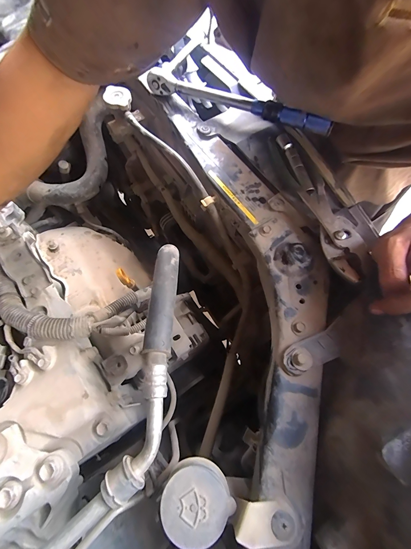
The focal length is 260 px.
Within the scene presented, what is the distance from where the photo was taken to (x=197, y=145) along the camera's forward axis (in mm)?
393

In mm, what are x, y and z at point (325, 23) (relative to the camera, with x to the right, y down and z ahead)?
(91, -190, 196)

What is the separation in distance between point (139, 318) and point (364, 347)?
308mm

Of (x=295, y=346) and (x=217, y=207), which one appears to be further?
(x=217, y=207)

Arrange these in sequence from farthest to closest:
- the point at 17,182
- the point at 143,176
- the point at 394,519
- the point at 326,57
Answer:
the point at 143,176 → the point at 17,182 → the point at 326,57 → the point at 394,519

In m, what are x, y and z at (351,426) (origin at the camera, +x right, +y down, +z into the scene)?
(0.128, 0.133, 0.226)

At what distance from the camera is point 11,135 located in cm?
26.9

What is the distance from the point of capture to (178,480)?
232 millimetres

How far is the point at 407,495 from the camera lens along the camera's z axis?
0.566 ft

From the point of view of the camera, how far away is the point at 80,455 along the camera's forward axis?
0.287m

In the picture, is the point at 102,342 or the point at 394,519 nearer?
the point at 394,519

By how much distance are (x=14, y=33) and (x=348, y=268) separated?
27.03 inches

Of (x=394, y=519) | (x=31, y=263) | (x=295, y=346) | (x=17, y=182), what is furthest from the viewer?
(x=31, y=263)

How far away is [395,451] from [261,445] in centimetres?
11.6

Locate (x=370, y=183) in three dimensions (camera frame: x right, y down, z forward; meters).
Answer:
(0.275, -0.151, 0.431)

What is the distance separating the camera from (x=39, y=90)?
0.835 ft

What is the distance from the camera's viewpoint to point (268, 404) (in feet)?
0.872

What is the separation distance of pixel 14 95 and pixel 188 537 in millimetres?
430

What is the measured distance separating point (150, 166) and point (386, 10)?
0.447 meters

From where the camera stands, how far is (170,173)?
1.578ft

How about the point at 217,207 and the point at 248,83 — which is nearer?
the point at 217,207

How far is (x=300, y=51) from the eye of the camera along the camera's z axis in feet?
0.742

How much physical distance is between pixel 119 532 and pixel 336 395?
28.6 cm
